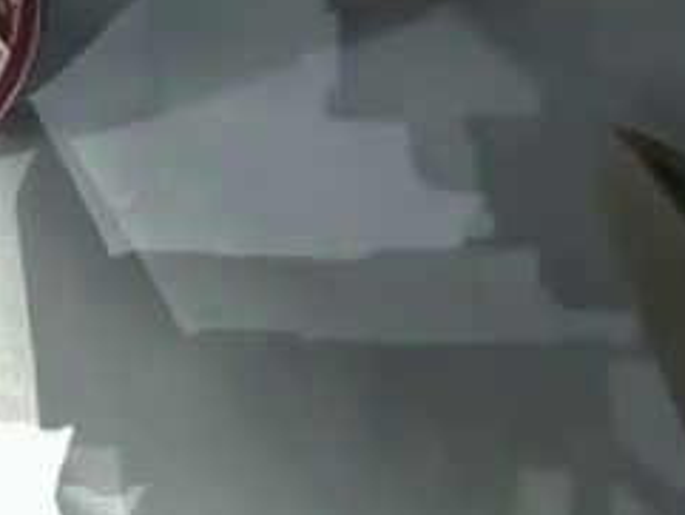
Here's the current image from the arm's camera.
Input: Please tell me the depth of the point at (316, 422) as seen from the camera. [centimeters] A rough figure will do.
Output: About 18 centimeters.
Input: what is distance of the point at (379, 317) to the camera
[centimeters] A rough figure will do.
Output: About 18 centimeters.
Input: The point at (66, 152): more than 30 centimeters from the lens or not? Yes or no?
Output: No.
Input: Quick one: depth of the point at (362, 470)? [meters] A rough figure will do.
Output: About 0.18 meters.
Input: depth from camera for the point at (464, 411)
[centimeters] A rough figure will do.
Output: About 18 centimeters.
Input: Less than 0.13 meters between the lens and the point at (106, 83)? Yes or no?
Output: No.
